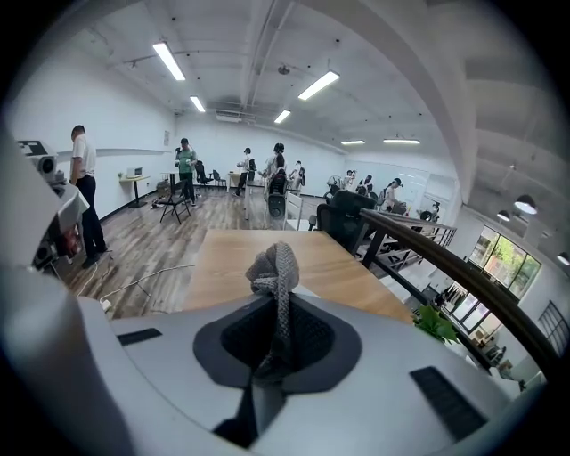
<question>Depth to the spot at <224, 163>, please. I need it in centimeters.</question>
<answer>483.0 centimeters.</answer>
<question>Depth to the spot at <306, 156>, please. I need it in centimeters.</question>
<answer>541.7 centimeters.</answer>
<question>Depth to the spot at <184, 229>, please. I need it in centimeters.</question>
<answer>209.0 centimeters.</answer>
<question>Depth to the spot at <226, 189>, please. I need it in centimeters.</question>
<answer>524.8 centimeters.</answer>
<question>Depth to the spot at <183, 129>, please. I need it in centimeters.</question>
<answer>384.1 centimeters.</answer>
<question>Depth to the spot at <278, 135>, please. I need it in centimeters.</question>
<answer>487.9 centimeters.</answer>
